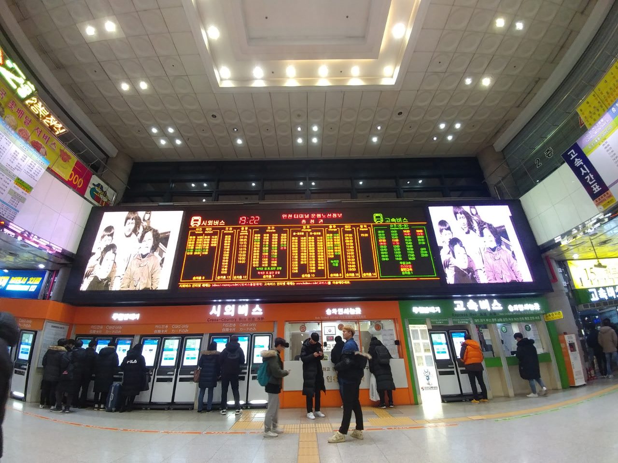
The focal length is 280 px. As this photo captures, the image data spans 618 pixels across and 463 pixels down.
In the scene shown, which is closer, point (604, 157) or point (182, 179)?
point (604, 157)

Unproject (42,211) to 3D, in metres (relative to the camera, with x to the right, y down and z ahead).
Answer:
(-6.73, -0.49, 7.18)

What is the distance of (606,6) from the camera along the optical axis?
669 centimetres

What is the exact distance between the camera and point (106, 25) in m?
6.75

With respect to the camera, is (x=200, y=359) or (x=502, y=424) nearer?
(x=502, y=424)

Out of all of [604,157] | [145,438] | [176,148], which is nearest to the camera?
[145,438]

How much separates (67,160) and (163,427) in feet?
24.6

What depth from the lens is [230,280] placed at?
727 centimetres

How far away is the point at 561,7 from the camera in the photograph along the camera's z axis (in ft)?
22.1

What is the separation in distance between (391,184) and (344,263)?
488 cm

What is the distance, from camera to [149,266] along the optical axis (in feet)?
24.8

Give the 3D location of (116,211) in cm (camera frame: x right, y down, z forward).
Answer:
(-576, -61, 850)

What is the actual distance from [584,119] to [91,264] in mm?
12818

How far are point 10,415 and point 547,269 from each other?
43.2 ft

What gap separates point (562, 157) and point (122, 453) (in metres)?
11.4

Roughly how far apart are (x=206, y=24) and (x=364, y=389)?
9.63 metres

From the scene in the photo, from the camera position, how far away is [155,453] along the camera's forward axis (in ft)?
11.7

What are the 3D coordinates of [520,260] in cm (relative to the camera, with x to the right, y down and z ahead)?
(590, 81, 794)

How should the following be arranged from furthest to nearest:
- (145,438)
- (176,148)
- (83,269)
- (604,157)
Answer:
(176,148)
(83,269)
(604,157)
(145,438)

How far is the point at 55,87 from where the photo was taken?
8.02m

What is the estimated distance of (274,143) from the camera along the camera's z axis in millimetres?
10211

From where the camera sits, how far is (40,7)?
21.3ft
